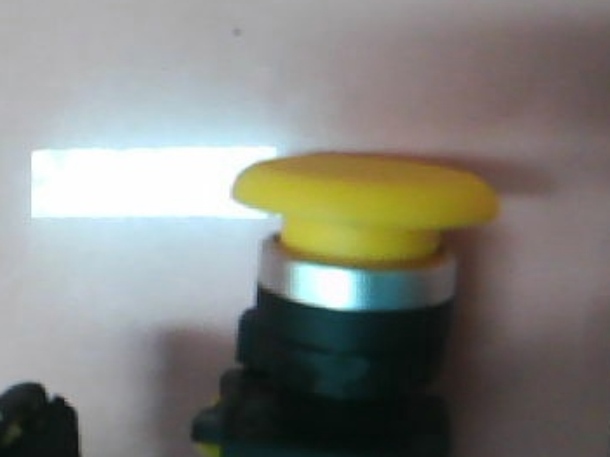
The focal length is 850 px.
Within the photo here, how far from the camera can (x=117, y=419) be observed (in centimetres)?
15.4

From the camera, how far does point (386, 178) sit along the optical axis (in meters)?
0.116

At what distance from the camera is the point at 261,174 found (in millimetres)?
117

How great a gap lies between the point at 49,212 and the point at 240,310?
38mm

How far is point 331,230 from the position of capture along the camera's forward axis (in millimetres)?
114

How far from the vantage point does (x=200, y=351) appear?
152 millimetres

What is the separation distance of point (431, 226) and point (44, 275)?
0.245 feet

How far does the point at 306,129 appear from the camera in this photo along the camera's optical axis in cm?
14.6

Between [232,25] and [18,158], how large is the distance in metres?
0.045

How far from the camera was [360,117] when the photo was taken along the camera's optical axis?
145 mm

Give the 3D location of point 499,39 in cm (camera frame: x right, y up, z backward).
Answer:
(3.2, 3.2, -14.1)

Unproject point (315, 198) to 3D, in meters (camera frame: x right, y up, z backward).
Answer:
(0.001, 0.004, -0.112)

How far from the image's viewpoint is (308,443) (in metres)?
0.118

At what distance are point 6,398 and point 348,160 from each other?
5.6 cm

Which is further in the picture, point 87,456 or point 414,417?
point 87,456

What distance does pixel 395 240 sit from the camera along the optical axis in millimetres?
115

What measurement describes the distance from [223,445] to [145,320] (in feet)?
0.129

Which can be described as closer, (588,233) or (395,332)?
(395,332)

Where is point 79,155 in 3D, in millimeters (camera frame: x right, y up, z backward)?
(-40, 13, -151)

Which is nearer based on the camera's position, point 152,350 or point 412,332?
point 412,332

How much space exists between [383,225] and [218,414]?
37 mm
